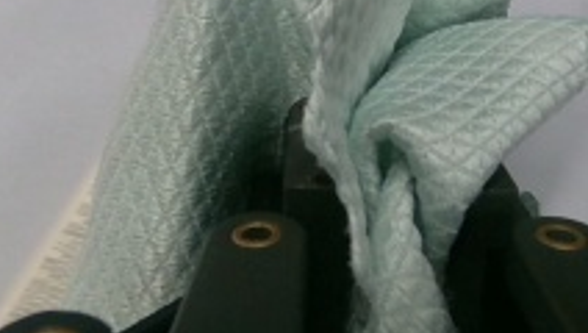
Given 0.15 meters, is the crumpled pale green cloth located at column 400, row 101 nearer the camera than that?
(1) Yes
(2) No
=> 1
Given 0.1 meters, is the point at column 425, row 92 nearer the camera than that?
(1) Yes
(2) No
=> 1
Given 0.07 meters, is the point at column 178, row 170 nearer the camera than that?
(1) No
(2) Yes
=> 1
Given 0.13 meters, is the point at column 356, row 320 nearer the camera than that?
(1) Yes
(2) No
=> 1
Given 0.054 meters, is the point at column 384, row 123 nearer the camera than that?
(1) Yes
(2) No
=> 2
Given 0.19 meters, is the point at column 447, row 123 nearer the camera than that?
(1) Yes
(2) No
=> 1
